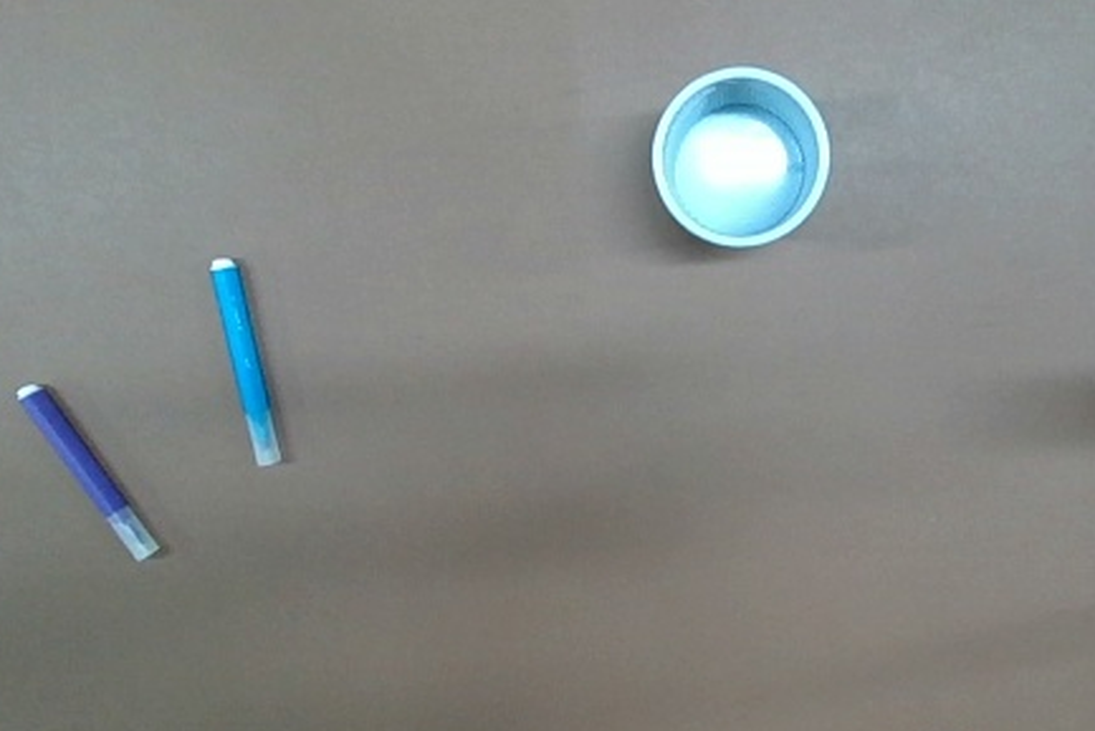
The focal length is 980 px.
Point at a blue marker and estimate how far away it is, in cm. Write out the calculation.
Position in the image: (249, 360)
Opposite edges: (224, 259), (270, 464)
Size in pixels = sqrt((270 - 224)^2 + (464 - 259)^2) = 210 px
Actual size ≈ 13.2 cm
Depth = focal length * actual size / size in pixels = 980 * 13.2 / 210 = 61.6 cm
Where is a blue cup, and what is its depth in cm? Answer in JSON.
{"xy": [742, 153], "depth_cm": 58.3}
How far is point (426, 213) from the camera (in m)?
0.605
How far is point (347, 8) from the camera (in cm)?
58.4
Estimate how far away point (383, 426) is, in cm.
63.1
